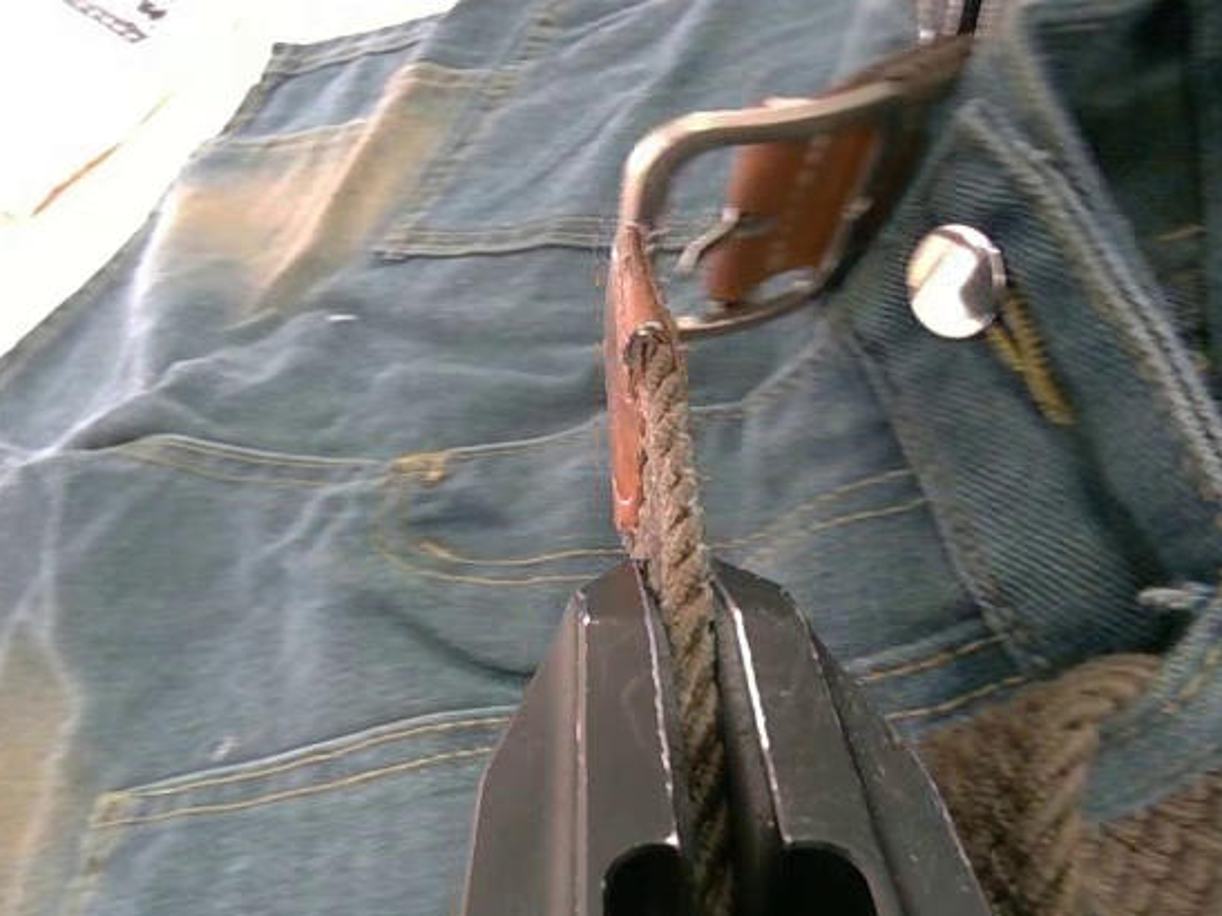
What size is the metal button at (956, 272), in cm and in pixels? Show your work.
Physical size ≈ 1.6 cm
Endpoints: (956, 224), (956, 338)
Size in pixels = 338 − 224 = 114 px
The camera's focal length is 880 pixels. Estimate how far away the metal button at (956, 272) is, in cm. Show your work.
Distance from the camera = focal length × physical size ÷ size in pixels = 880 × 1.6 ÷ 114 = 12.4 cm
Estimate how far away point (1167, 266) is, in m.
0.14
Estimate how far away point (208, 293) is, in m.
0.33
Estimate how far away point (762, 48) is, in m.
0.27
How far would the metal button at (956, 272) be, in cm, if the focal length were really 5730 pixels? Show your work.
Distance from the camera = focal length × physical size ÷ size in pixels = 5730 × 1.6 ÷ 114 = 80.4 cm
